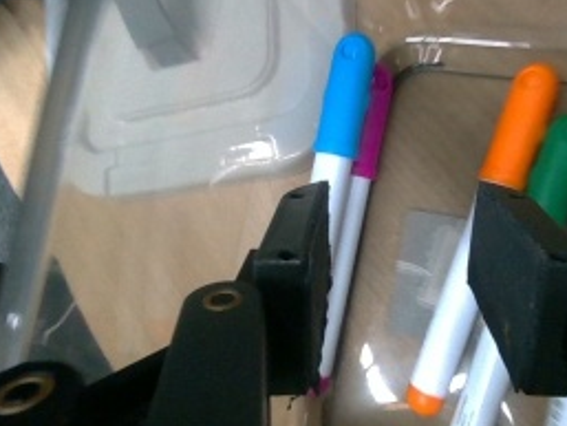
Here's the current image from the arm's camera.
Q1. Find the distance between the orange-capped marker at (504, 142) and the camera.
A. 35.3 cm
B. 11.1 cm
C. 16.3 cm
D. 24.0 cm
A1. C

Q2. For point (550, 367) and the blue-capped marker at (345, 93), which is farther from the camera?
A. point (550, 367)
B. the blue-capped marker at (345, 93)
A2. B

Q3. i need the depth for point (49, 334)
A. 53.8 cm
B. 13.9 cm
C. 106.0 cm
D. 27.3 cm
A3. D

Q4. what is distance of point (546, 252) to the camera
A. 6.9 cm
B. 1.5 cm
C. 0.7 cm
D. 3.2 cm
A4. A

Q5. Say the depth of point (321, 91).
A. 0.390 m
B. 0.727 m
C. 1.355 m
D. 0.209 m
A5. D

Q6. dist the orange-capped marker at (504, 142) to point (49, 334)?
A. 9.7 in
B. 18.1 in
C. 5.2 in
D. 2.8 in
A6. A

